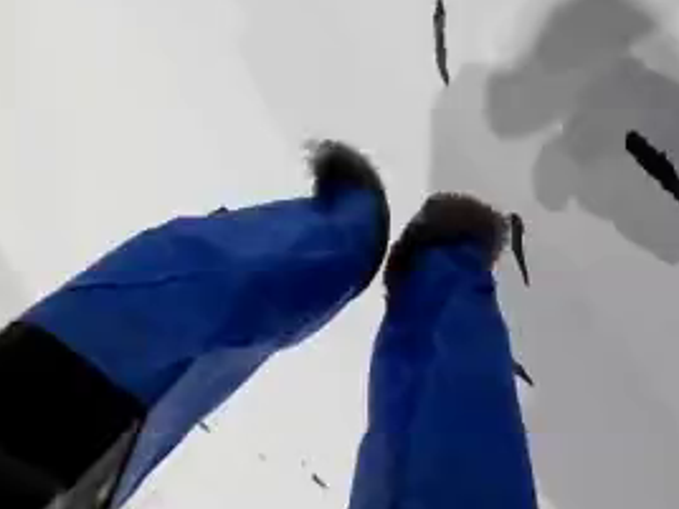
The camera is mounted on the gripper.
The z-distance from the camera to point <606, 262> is 23.3 cm.
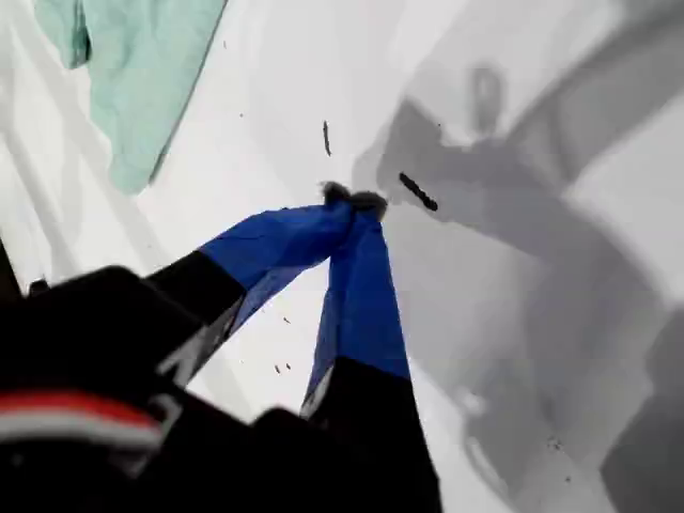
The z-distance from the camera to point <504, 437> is 22.8 cm.
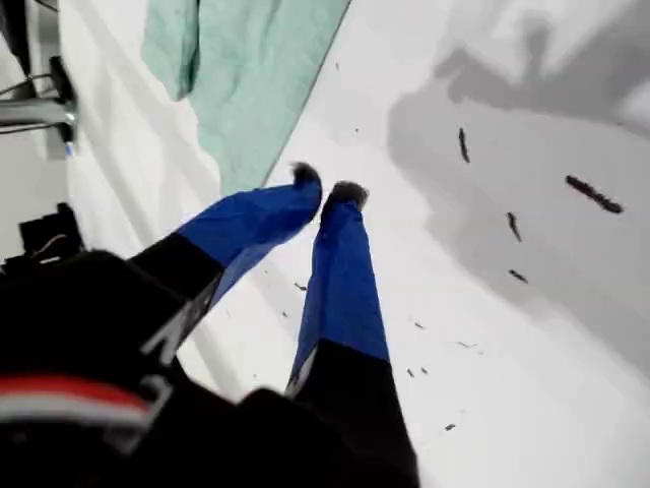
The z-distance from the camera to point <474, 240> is 25.9 cm.
